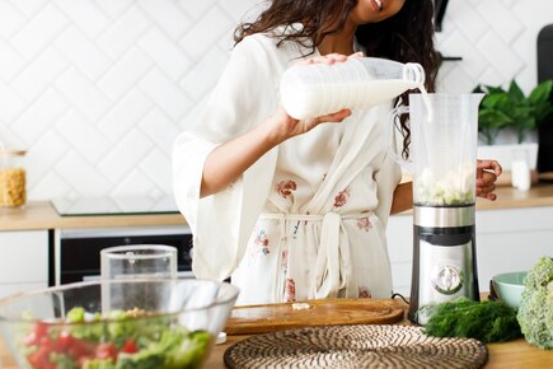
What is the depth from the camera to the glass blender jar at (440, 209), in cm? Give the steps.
Opposite edges: (428, 94), (422, 325)
Physical size parallel to the image plane: about 38.7 cm
Size in the image = sqrt((428 - 422)^2 + (325 - 94)^2) = 231 px
Focal length: about 1060 px
Distance = focal length * physical size / size in the image = 1060 * 38.7 / 231 = 177.6 cm
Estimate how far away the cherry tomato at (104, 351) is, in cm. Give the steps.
Opposite edges: (94, 352), (117, 352)
Physical size parallel to the image plane: about 2.7 cm
Size in the image = 117 - 94 = 23 px
Distance = focal length * physical size / size in the image = 1060 * 2.7 / 23 = 124.4 cm
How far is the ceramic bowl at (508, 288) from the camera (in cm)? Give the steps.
Opposite edges: (516, 271), (516, 309)
Physical size parallel to the image plane: about 6.5 cm
Size in the image = 309 - 271 = 38 px
Distance = focal length * physical size / size in the image = 1060 * 6.5 / 38 = 181.3 cm
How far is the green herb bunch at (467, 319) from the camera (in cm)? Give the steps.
Opposite edges: (423, 326), (519, 326)
Physical size parallel to the image plane: about 15.0 cm
Size in the image = 519 - 423 = 96 px
Distance = focal length * physical size / size in the image = 1060 * 15.0 / 96 = 165.6 cm
